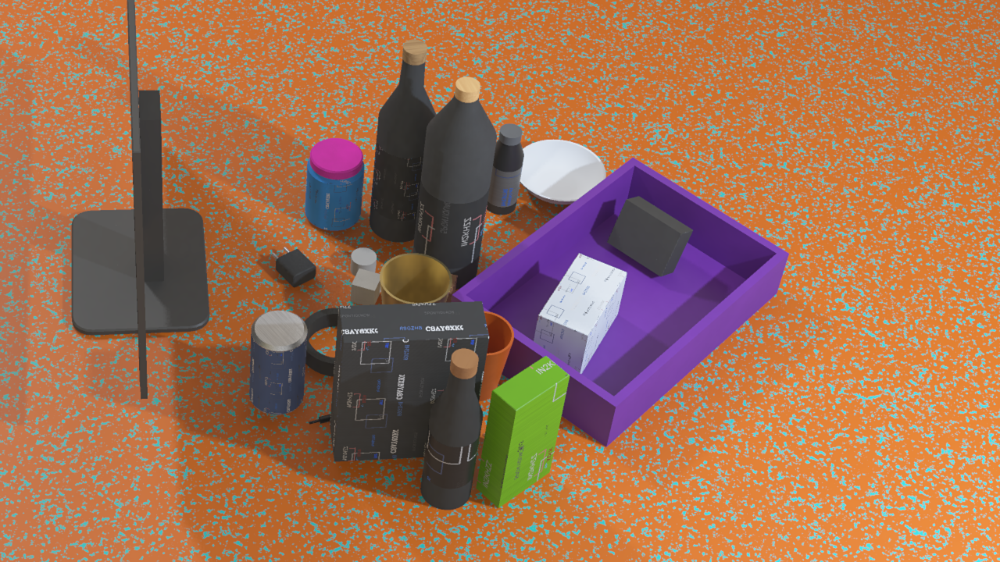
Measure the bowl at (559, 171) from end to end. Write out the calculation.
Actual span: about 11.7 cm
Opposite edges: (522, 169), (605, 175)
Span in pixels = sqrt((605 - 522)^2 + (175 - 169)^2) = 83 px
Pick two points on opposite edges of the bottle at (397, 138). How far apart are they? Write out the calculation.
Actual span: about 6.3 cm
Opposite edges: (377, 135), (424, 144)
Span in pixels = sqrt((424 - 377)^2 + (144 - 135)^2) = 48 px
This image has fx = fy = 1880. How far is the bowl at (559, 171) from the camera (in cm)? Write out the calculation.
Depth = focal length * actual span / span in pixels = 1880 * 11.7 / 83 = 265.0 cm
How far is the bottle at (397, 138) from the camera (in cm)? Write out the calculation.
Depth = focal length * actual span / span in pixels = 1880 * 6.3 / 48 = 246.8 cm
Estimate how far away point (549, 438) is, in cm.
220.3
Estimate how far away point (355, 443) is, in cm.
221.9
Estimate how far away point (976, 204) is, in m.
2.706
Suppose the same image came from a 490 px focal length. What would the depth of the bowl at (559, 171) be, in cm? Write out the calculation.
Depth = focal length * actual span / span in pixels = 490 * 11.7 / 83 = 69.1 cm
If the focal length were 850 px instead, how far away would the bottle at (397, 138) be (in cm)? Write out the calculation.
Depth = focal length * actual span / span in pixels = 850 * 6.3 / 48 = 111.6 cm
